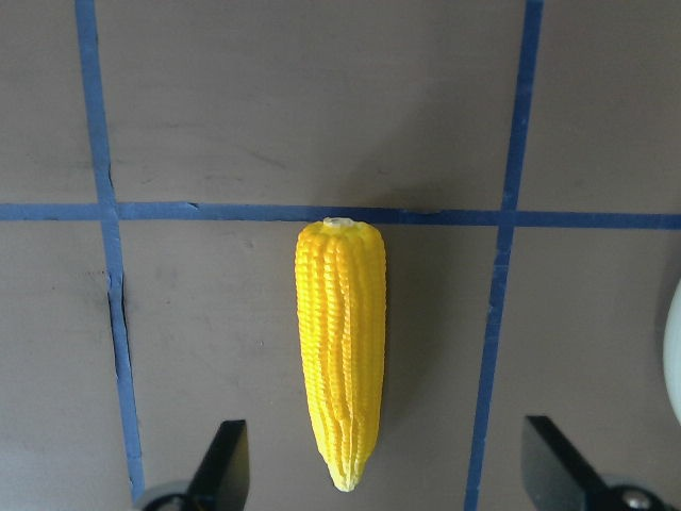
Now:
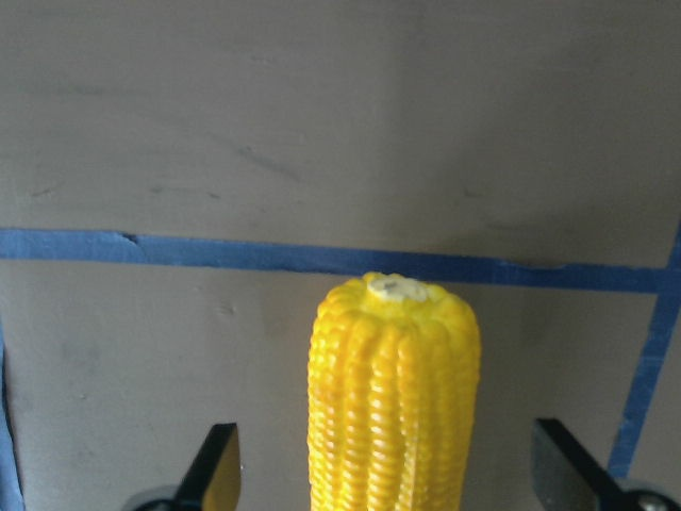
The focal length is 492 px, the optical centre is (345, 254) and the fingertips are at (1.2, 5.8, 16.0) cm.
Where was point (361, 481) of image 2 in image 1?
[324, 323]
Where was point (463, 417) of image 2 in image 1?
[376, 288]
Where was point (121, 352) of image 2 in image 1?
[189, 273]
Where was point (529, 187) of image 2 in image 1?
[414, 167]
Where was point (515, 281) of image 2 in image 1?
[413, 221]
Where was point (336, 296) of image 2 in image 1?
[307, 228]
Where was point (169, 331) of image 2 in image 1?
[217, 259]
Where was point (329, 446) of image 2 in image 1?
[306, 306]
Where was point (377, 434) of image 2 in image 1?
[329, 294]
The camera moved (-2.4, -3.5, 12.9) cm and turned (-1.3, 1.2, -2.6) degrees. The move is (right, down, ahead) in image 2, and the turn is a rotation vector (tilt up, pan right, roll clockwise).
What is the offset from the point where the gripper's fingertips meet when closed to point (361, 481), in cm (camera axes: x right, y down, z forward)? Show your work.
Same point in image 1: (324, 323)
Lens distortion: small
With the camera's turn undone = (324, 323) rotated by (1.3, -1.2, 2.6) degrees = (311, 310)
Disparity in y = 310 - 481 = -171 px
Pixels from centre = 310 - 254 = 56 px
Depth = (focal length · move down - pixels from centre · move ahead) / disparity = (492 · (-3.5) - 56 · 12.9) / (-171) = (-1722 - 722.4) / (-171) = -2444.4 / (-171) = 14.3 cm
Right of the camera = (x - centre x) · depth / focal length = (361 - 345) · 14.3 / 492 = 0.5 cm
Down from the camera = (y - centre y) · depth / focal length = (481 - 254) · 14.3 / 492 = 6.6 cm
Offset = (right, down, depth) - fingertips = (0.5, 6.6, 14.3) - (1.2, 5.8, 16.0) = (-0.7, 0.8, -1.7) cm
Between the fingers? yes
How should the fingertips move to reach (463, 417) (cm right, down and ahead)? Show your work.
Same point in image 1: (376, 288)
Lens distortion: small
With the camera's turn undone = (376, 288) rotated by (1.3, -1.2, 2.6) degrees = (364, 278)
Disparity in y = 278 - 417 = -139 px
Pixels from centre = 278 - 254 = 24 px
Depth = (focal length · move down - pixels from centre · move ahead) / disparity = (492 · (-3.5) - 24 · 12.9) / (-139) = (-1722 - 309.6) / (-139) = -2031.6 / (-139) = 14.6 cm
Right of the camera = (x - centre x) · depth / focal length = (463 - 345) · 14.6 / 492 = 3.5 cm
Down from the camera = (y - centre y) · depth / focal length = (417 - 254) · 14.6 / 492 = 4.8 cm
Offset = (right, down, depth) - fingertips = (3.5, 4.8, 14.6) - (1.2, 5.8, 16.0) = (2.3, -1.0, -1.4) cm
Between the fingers? maybe
